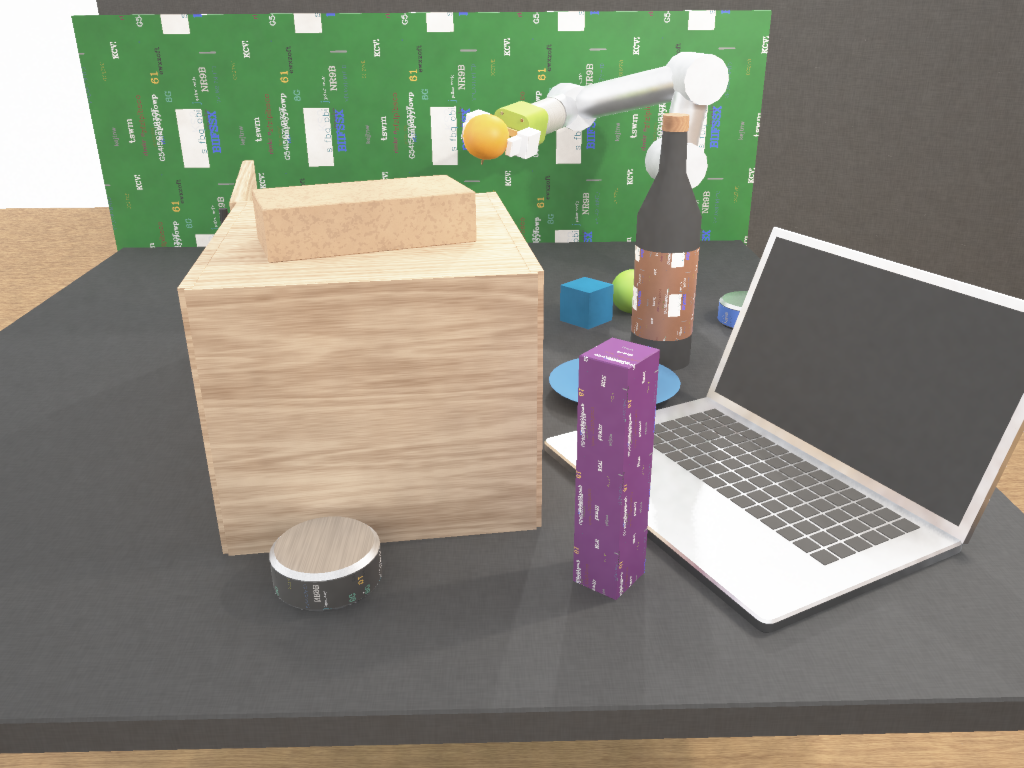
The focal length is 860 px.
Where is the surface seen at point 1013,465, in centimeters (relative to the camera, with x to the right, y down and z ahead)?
(137.0, 22.3, 235.4)

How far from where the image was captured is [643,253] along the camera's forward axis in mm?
1023

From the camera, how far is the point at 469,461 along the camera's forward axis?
2.345 ft

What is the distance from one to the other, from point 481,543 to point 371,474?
0.11 m

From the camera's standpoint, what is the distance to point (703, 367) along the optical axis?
1078mm

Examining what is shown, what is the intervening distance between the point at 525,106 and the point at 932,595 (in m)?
0.89

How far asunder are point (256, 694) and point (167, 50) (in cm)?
126.7

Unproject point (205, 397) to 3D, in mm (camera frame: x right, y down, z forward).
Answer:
(-235, 10, 660)

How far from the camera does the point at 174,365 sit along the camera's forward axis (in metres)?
1.09

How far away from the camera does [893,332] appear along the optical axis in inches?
31.09

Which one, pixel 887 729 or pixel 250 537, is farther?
pixel 250 537

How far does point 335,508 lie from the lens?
71.5 cm

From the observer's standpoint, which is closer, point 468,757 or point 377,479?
point 377,479

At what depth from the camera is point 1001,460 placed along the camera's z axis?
27.32 inches

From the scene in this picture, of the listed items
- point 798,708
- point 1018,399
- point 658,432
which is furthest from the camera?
point 658,432

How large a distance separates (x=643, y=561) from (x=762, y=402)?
0.29m

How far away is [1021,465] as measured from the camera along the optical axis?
2.35 m

